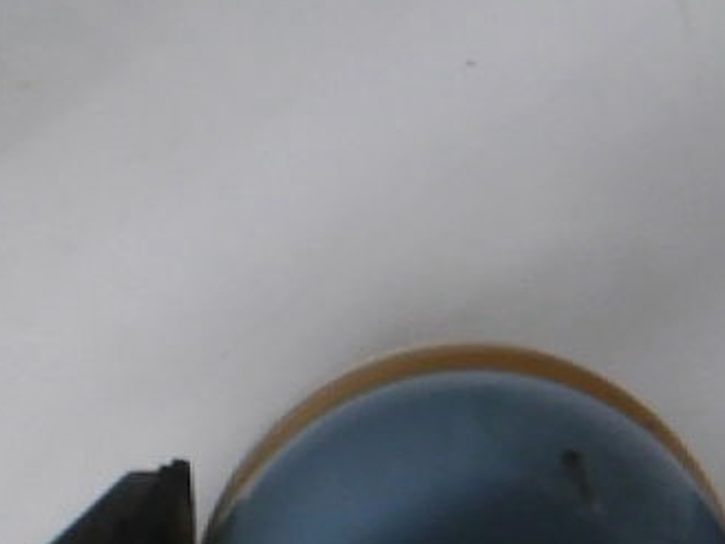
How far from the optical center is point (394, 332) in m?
0.208

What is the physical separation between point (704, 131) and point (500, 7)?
4.8 centimetres

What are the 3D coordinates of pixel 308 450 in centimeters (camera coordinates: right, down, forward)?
(-0.5, 1.7, 10.2)

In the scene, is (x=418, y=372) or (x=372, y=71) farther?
(x=372, y=71)

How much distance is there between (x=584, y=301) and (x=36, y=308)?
10.4cm

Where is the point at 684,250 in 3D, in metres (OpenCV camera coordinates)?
(0.064, -0.004, 0.210)

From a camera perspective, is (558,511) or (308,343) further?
(308,343)

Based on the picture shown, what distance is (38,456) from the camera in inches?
8.08

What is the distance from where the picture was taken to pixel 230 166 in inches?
8.48

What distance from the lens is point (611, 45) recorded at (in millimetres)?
219

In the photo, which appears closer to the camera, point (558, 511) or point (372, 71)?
point (558, 511)

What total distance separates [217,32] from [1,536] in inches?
4.07

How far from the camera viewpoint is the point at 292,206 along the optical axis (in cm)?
21.4

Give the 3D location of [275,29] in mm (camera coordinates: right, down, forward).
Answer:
(-17, -48, 221)

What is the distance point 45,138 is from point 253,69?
0.137ft

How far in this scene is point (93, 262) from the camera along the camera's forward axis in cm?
21.2

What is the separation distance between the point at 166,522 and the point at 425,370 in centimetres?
3.2

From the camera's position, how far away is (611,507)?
0.094 metres

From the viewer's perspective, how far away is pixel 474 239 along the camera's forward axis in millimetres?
211

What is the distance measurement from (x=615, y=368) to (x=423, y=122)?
6.2 cm

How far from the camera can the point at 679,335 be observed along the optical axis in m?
0.206
